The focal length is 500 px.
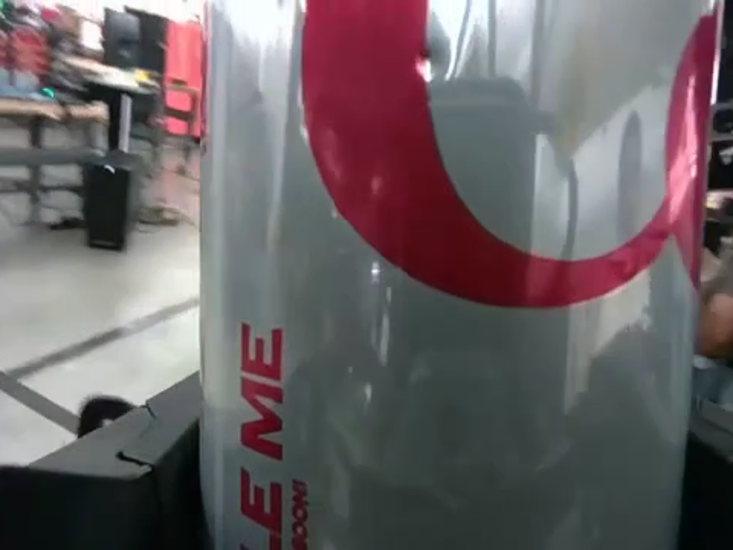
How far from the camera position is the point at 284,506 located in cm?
5.6

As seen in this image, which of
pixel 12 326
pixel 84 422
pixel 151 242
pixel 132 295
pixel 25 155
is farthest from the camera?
pixel 151 242

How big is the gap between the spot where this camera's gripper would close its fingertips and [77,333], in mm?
2561

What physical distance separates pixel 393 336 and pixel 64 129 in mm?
4200

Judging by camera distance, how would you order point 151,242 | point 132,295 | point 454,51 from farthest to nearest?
point 151,242 > point 132,295 > point 454,51

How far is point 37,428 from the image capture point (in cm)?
167.2

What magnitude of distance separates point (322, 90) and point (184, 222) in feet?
14.258

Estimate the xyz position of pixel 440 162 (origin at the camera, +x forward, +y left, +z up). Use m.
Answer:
(0.049, -0.007, 0.011)

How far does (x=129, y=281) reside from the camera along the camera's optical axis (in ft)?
9.524

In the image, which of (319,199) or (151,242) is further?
(151,242)

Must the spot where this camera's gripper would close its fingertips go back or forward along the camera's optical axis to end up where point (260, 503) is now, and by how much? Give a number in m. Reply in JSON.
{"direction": "back", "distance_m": 0.052}

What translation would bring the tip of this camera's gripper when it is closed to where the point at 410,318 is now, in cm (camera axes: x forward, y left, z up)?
(-5.8, 0.5, 1.5)

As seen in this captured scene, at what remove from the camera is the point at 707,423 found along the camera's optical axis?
6.7 centimetres

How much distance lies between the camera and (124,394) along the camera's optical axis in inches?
76.95

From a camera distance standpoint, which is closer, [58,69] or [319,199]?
[319,199]

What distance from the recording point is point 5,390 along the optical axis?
181.0 centimetres

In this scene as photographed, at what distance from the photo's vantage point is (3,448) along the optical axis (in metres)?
1.563

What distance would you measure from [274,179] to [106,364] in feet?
7.784

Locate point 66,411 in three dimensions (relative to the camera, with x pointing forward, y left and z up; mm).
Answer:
(1784, 1100, -501)

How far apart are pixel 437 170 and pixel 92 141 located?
13.776 ft

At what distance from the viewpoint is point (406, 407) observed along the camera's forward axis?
0.052 metres

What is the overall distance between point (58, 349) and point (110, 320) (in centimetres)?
34.1

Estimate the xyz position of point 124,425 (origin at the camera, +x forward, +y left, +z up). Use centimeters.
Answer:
(6.7, 3.3, -2.1)

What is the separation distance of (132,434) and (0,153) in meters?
3.732

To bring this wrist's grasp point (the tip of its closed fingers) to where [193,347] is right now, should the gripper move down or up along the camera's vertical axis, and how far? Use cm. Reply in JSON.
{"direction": "down", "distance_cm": 33.4}

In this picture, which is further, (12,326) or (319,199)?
(12,326)

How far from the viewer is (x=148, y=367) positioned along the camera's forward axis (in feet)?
7.120
